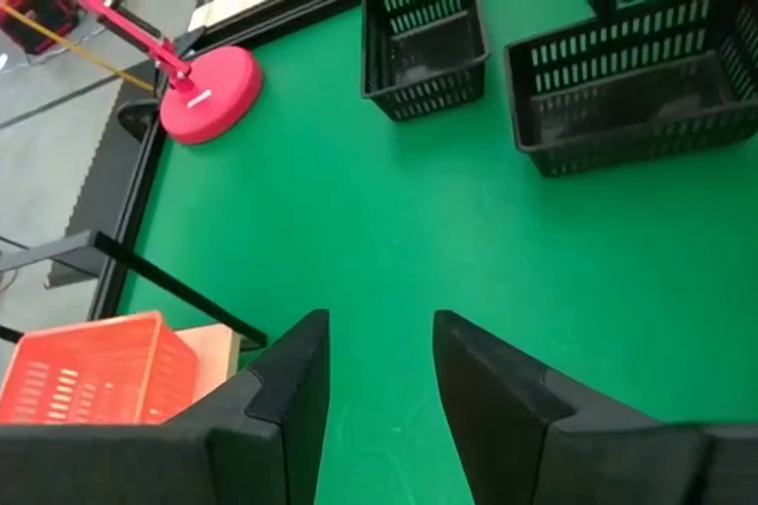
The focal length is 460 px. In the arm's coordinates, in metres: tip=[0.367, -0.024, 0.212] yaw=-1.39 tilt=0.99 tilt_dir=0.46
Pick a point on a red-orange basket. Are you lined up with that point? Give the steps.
Red-orange basket: pixel (100, 372)
Spot straight below the gripper: (500, 467)
Gap right in the image ≈ -0.308 m
Gap up in the image ≈ 0.088 m
Image right, in the arm's axes = (cos(yaw), sin(yaw)) = (cos(-1.39), sin(-1.39)) = (0.180, -0.984)
Image up, in the arm's axes = (-sin(yaw), cos(yaw)) = (0.984, 0.180)
Move = gap right × image right + gap up × image up = -0.308 × (0.180, -0.984) + 0.088 × (0.984, 0.180) = (0.031, 0.319) m
Target = tip + move = (0.367, -0.024) + (0.031, 0.319) = (0.398, 0.295) m
Distance to move = √(0.031² + 0.319²) = 0.321 m
Lined up (within 0.02 m)? 0.321 ≥ 0.02, so no
